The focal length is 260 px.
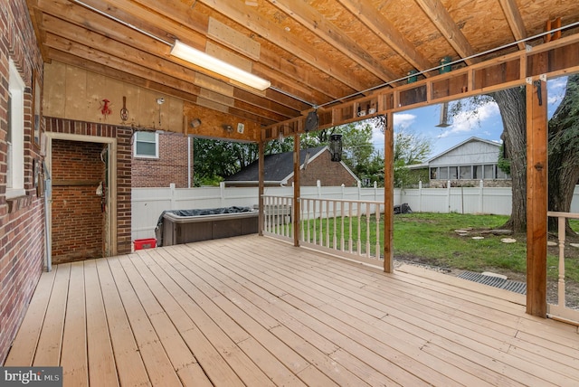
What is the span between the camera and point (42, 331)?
222cm

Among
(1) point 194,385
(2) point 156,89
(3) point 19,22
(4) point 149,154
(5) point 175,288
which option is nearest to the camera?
(1) point 194,385

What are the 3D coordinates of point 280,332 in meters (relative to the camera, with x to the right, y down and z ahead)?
(-0.08, 1.17, 2.21)

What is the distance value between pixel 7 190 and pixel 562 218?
487cm

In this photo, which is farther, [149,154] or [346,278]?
[149,154]

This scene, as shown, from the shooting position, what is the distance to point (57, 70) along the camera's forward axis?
4.00 meters

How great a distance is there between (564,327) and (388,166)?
2.37 metres

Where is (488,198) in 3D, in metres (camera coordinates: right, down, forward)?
(7.93, 0.20, 10.48)

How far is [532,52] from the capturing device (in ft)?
8.30

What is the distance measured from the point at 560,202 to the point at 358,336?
6416mm

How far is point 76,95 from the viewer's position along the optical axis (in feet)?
13.6

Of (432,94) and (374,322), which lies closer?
(374,322)

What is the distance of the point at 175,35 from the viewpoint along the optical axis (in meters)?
2.90

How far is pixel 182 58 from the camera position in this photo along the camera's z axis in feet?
10.2

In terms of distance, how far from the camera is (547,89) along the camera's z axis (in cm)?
244

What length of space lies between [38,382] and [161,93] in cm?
455

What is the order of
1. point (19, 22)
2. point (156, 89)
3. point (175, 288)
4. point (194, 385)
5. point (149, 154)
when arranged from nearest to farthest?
point (194, 385), point (19, 22), point (175, 288), point (156, 89), point (149, 154)

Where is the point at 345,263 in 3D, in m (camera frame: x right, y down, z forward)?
(0.89, 1.13, 4.22)

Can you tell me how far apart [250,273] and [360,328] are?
186 centimetres

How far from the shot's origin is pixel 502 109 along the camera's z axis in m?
6.23

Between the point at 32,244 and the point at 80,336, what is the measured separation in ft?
5.31

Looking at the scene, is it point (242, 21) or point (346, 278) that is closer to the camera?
point (242, 21)

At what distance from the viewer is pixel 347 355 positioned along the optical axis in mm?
1908
